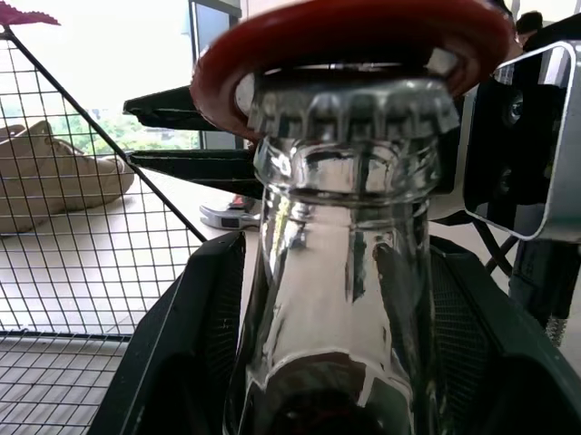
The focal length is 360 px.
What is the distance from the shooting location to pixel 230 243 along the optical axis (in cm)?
9.4

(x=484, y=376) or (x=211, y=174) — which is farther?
(x=211, y=174)

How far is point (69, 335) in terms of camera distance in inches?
9.82

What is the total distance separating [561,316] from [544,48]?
0.240 ft

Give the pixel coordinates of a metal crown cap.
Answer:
(355, 107)

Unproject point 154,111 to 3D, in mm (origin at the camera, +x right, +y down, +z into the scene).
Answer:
(-40, -32, 105)

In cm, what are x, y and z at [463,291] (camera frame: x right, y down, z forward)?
(3.3, 1.4, 6.9)

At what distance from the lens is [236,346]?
0.074 metres

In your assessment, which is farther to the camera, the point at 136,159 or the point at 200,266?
the point at 136,159

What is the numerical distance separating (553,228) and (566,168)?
13 millimetres

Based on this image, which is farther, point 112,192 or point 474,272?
point 112,192

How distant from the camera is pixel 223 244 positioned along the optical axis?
9.3 centimetres

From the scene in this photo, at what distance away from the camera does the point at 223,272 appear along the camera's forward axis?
0.074 metres

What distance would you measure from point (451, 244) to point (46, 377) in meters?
0.244

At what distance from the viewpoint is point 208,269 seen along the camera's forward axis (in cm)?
7.4

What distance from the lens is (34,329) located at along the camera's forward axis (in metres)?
0.256

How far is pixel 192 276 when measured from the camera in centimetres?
7.3

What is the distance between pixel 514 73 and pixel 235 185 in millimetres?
85
